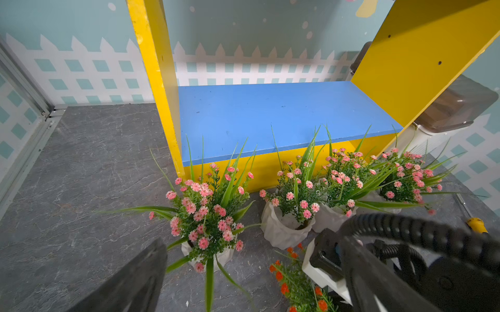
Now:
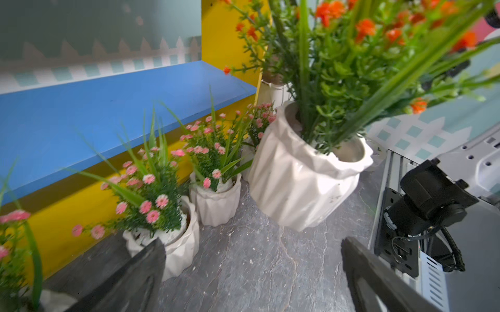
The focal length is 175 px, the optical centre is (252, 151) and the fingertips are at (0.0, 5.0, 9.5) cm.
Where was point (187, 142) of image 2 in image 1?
[330, 163]
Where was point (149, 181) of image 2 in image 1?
[309, 186]
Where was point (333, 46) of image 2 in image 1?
out of view
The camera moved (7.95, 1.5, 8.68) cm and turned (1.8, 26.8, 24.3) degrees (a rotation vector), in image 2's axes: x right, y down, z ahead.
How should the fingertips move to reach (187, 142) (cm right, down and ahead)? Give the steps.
In image 1: (330, 163)
Lens distortion: small
Without the rotation = (330, 163) rotated by (-1.8, -26.8, -24.3) degrees = (245, 153)
Disparity in x = 245 - 187 = 58 px
Pixels from centre = 245 - 252 = -7 px
Depth = (focal length * move right - pixels from centre * move ahead) / disparity = (175 * 7.95 - (-7) * 8.68) / 58 = (1391.25 - (-60.76)) / 58 = 1452.01 / 58 = 25.0 cm
Right of the camera = (x - centre x) * depth / focal length = (187 - 252) * 25.0 / 175 = -9.3 cm
Down from the camera = (y - centre y) * depth / focal length = (142 - 151) * 25.0 / 175 = -1.3 cm
From the fingertips = (right, down, depth) - fingertips = (-9.3, -1.3, 25.0) - (0.0, 5.0, 9.5) = (-9.3, -6.3, 15.5) cm
Between the fingers? no
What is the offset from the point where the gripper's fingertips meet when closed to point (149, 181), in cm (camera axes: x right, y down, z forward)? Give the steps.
In image 1: (309, 186)
Lens distortion: small
Without the rotation = (309, 186) rotated by (-1.8, -26.8, -24.3) degrees = (237, 181)
Disparity in x = 237 - 149 = 88 px
Pixels from centre = 237 - 252 = -15 px
Depth = (focal length * move right - pixels from centre * move ahead) / disparity = (175 * 7.95 - (-15) * 8.68) / 88 = (1391.25 - (-130.2)) / 88 = 1521.45 / 88 = 17.3 cm
Right of the camera: about -10.2 cm
Down from the camera: about 2.8 cm
From the fingertips = (right, down, depth) - fingertips = (-10.2, 2.8, 17.3) - (0.0, 5.0, 9.5) = (-10.2, -2.2, 7.8) cm
Between the fingers? no
